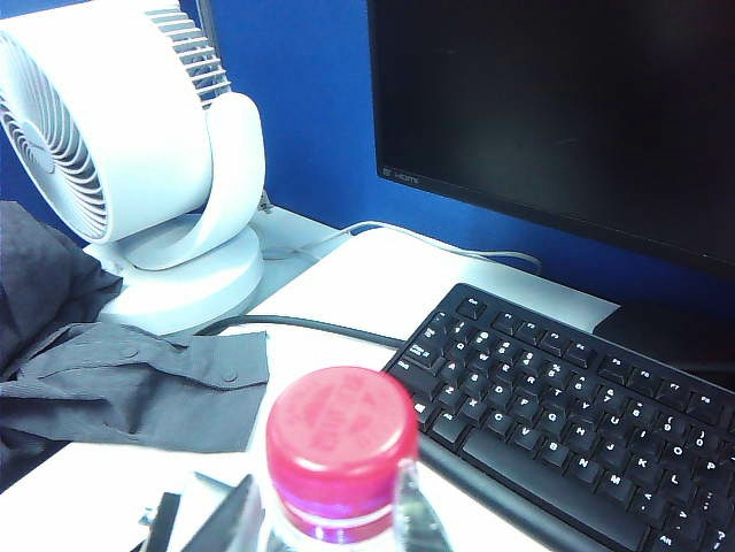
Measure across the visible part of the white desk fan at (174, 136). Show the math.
True span ≈ 21.5 cm
Edges: (48, 200), (247, 99)
Span in the image = √((247 - 48)² + (200 - 99)²) = 223 px
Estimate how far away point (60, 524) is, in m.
0.326
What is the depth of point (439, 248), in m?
0.569
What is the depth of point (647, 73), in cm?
26.2
